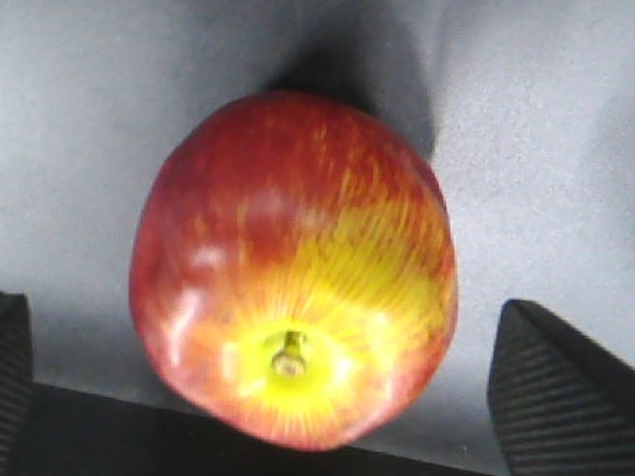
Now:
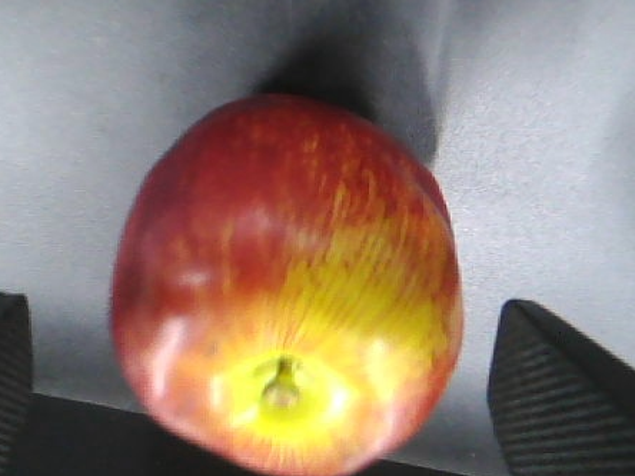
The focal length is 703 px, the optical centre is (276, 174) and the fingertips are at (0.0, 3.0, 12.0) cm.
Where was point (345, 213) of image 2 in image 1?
[351, 195]
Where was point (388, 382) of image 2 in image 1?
[388, 353]
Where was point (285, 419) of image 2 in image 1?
[291, 387]
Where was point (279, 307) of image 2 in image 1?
[290, 279]
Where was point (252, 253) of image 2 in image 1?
[265, 229]
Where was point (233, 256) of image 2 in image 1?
[248, 232]
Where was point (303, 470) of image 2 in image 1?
[308, 437]
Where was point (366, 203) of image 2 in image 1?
[370, 187]
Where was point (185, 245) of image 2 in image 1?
[203, 222]
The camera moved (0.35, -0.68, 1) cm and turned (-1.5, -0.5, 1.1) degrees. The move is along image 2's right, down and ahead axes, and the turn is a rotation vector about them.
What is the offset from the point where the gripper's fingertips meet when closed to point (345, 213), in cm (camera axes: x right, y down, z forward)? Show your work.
In image 1: (351, 195)
Lens distortion: small
With the camera's turn undone = (351, 195) rotated by (1.5, 0.5, -1.1) degrees = (357, 175)
Shift in y = 175 − 213 = -38 px
Pixels from centre = 175 − 174 = 1 px
Depth = (focal length × move down − pixels from centre × move ahead) ÷ shift = (703 × (-0.68) − 1 × 1) ÷ (-38) = (-478.04 − 1) ÷ (-38) = -479.04 ÷ (-38) = 12.6 cm
Right of the camera = (x − centre x) × depth ÷ focal length = (345 − 276) × 12.6 ÷ 703 = 1.2 cm
Down from the camera = (y − centre y) × depth ÷ focal length = (213 − 174) × 12.6 ÷ 703 = 0.7 cm
Offset = (right, down, depth) − fingertips = (1.2, 0.7, 12.6) − (0.0, 3.0, 12.0) = (1.2, -2.3, 0.6) cm
If I closed now, would that point be between the fingertips? no
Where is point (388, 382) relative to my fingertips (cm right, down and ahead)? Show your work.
In image 1: (388, 353)
Lens distortion: small
With the camera's turn undone = (388, 353) rotated by (1.5, 0.5, -1.1) degrees = (397, 332)
Shift in y = 332 − 382 = -50 px
Pixels from centre = 332 − 174 = 158 px
Depth = (focal length × move down − pixels from centre × move ahead) ÷ shift = (703 × (-0.68) − 158 × 1) ÷ (-50) = (-478.04 − 158) ÷ (-50) = -636.04 ÷ (-50) = 12.7 cm
Right of the camera = (x − centre x) × depth ÷ focal length = (388 − 276) × 12.7 ÷ 703 = 2.0 cm
Down from the camera = (y − centre y) × depth ÷ focal length = (382 − 174) × 12.7 ÷ 703 = 3.8 cm
Offset = (right, down, depth) − fingertips = (2.0, 3.8, 12.7) − (0.0, 3.0, 12.0) = (2.0, 0.8, 0.7) cm
If I closed now, would that point be between the fingertips? maybe
